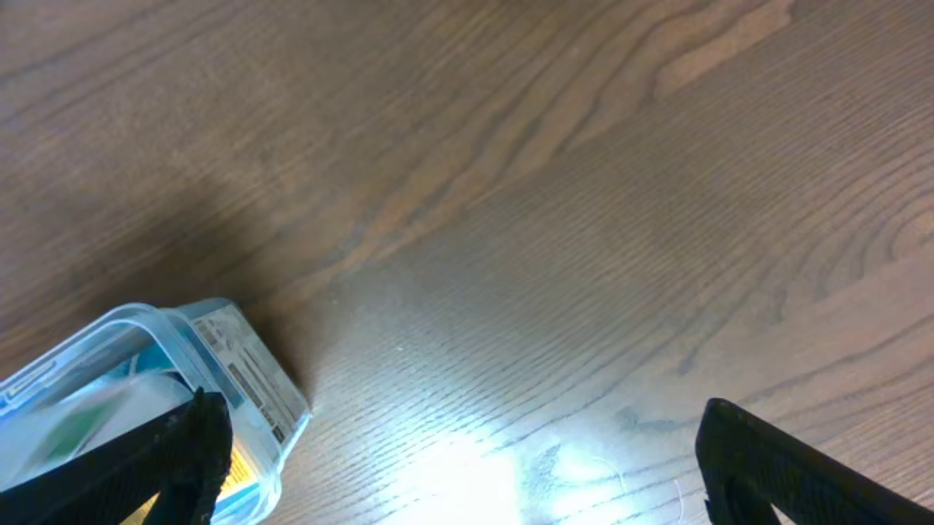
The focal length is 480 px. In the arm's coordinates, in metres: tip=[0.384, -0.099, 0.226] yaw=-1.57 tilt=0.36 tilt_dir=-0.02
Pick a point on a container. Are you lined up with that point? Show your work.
Container: at (193, 343)
Spot straight below the gripper: (462, 289)
Gap right in the picture ≈ -0.152 m
Gap up in the picture ≈ -0.023 m
Picture right, in the arm's axes = (cos(yaw), sin(yaw)) = (cos(-1.57), sin(-1.57)) = (0.001, -1.000)
Picture up, in the arm's axes = (-sin(yaw), cos(yaw)) = (1.000, 0.001)
Move = gap right × picture right + gap up × picture up = -0.152 × (0.001, -1.000) + (-0.023) × (1.000, 0.001) = (-0.023, 0.152) m
Target = tip + move = (0.384, -0.099) + (-0.023, 0.152) = (0.361, 0.053) m
Length of the move = √((-0.023)² + 0.152²) = 0.154 m
Lined up (within 0.02 m)? 0.154 ≥ 0.02, so no
